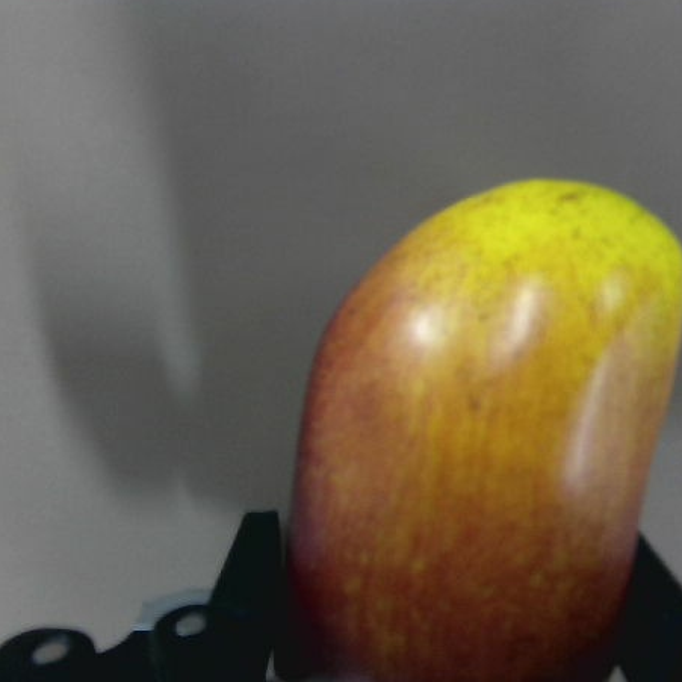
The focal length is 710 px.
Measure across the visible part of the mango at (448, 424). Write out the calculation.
Real size ~ 6.1 cm
Edges: (307, 391), (648, 471)
Apparent size = sqrt((648 - 307)**2 + (471 - 391)**2) = 350 px
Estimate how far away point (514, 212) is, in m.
0.119
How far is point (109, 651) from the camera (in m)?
0.099
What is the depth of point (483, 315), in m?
0.112
